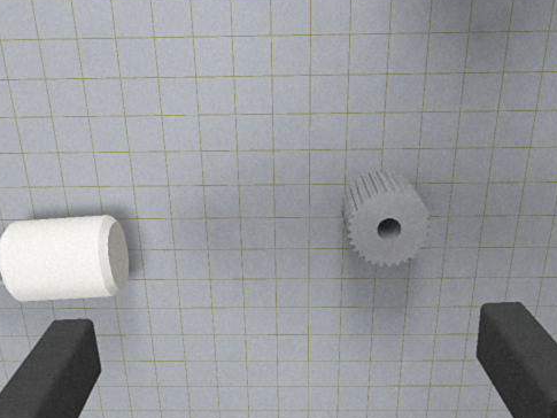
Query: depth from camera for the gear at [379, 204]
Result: 17.1 centimeters.
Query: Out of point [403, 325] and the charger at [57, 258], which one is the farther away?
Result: Point [403, 325].
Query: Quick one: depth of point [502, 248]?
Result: 19.9 centimeters.
